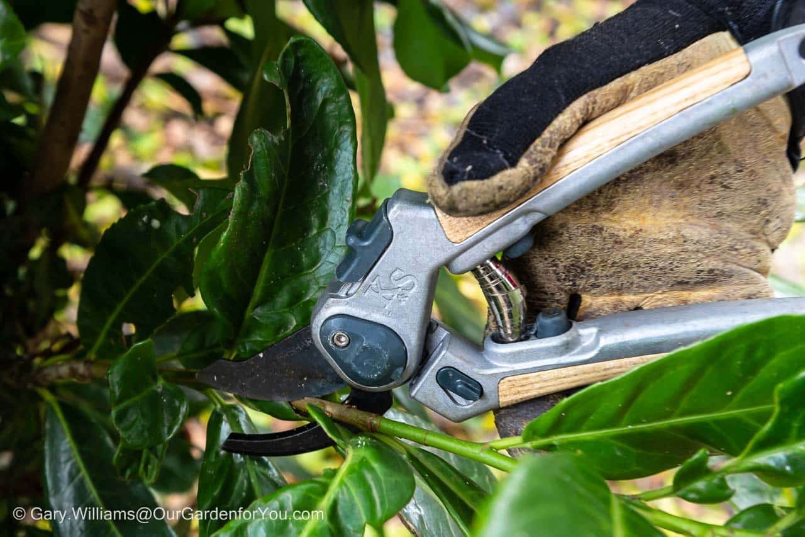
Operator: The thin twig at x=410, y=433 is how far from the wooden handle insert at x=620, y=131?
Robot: 10.1 cm.
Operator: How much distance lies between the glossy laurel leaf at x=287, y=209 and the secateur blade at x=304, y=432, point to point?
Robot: 6.7 cm.
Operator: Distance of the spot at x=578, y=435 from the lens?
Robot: 29.5 cm.
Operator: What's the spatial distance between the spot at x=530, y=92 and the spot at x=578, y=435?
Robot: 9.0 cm.
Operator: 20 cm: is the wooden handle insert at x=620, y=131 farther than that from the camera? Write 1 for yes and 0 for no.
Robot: 1
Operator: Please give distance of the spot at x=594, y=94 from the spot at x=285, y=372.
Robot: 12.1 cm.
